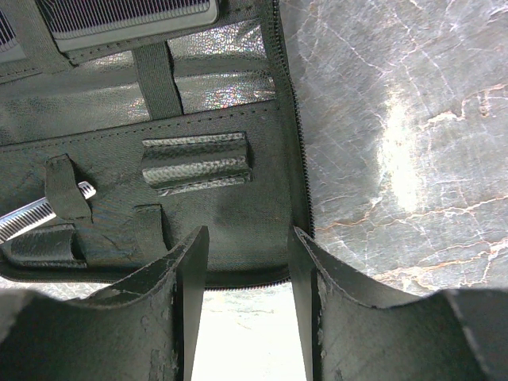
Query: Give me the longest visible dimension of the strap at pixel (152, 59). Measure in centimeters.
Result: 3.1 cm
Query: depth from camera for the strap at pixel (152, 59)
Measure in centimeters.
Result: 13.6 cm
